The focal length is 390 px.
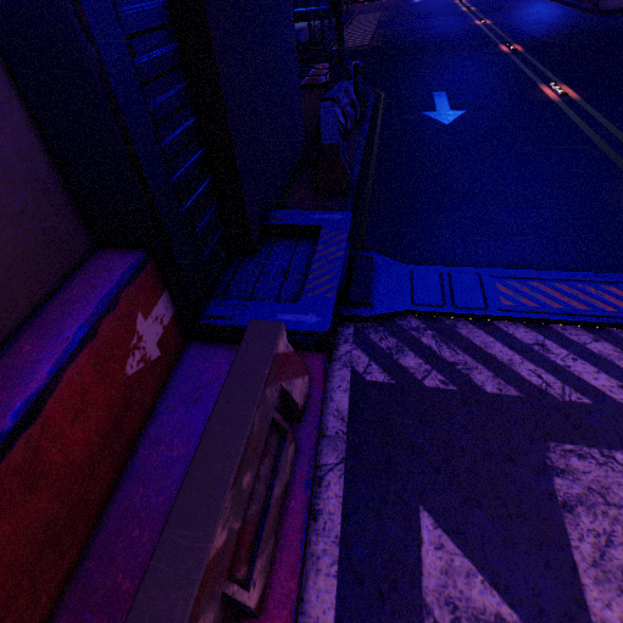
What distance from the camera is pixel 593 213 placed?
600 centimetres

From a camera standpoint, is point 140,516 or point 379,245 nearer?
point 140,516

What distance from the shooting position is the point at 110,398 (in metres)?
3.20

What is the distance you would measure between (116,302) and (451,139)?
8.14 metres

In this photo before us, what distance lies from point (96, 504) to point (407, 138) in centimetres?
891

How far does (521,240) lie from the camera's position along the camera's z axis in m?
5.64

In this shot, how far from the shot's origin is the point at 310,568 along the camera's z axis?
296 centimetres

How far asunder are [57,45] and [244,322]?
2776 mm

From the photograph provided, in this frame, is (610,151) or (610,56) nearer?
(610,151)

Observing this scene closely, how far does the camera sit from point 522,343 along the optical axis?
431 centimetres

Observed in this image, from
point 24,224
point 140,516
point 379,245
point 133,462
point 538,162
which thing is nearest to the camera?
point 24,224

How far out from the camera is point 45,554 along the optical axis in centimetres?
264

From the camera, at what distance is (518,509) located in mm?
3151

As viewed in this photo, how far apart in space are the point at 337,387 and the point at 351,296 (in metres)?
1.21

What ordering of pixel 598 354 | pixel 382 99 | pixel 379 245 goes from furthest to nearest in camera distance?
pixel 382 99 > pixel 379 245 > pixel 598 354

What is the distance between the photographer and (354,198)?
6.60 m

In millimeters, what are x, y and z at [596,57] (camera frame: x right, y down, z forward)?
(9409, -8417, 12683)

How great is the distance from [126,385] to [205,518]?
5.30 ft

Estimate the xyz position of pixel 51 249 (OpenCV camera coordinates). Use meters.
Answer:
(-2.20, -0.53, 3.19)

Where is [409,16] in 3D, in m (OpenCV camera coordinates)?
(6.34, -19.32, 24.45)

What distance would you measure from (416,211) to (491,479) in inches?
173

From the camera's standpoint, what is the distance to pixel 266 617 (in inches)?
105

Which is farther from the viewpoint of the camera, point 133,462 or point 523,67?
point 523,67
